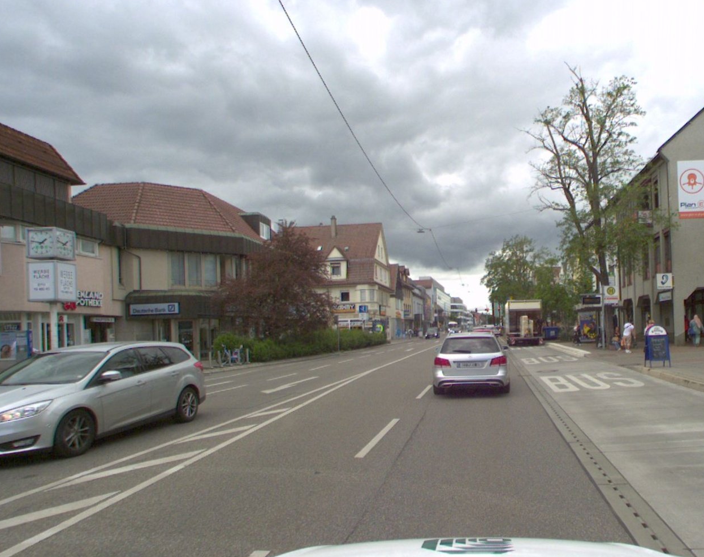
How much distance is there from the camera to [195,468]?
6471 millimetres

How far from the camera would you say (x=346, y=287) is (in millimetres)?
67675

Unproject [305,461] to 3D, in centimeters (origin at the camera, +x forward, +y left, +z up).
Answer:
(665, 53, -217)

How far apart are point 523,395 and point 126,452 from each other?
770 centimetres

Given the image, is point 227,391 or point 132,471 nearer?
point 132,471

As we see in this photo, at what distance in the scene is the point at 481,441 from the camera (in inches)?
279

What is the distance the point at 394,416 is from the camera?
9617 millimetres

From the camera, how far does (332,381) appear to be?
54.4 feet

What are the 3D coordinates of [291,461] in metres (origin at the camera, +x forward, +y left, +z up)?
(6.60, 0.67, -2.15)

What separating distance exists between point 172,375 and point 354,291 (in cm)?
5745

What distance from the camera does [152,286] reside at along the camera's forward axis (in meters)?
37.1

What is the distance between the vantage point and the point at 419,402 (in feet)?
37.6

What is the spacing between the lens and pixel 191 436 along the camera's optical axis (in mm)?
8663

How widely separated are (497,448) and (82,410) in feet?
18.3

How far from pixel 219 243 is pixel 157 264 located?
13.0 ft

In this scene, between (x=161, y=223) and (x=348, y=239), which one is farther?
(x=348, y=239)

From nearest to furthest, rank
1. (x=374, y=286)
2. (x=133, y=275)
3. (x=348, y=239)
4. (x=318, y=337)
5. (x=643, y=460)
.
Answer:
(x=643, y=460) < (x=133, y=275) < (x=318, y=337) < (x=374, y=286) < (x=348, y=239)

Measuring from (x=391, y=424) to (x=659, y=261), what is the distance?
89.0 feet

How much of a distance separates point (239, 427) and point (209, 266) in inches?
1235

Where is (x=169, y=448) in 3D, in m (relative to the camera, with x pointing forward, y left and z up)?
(7.71, 2.33, -2.25)

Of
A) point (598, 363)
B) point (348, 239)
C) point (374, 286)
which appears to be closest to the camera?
point (598, 363)

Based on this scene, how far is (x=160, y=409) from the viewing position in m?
9.53

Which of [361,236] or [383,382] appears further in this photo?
[361,236]
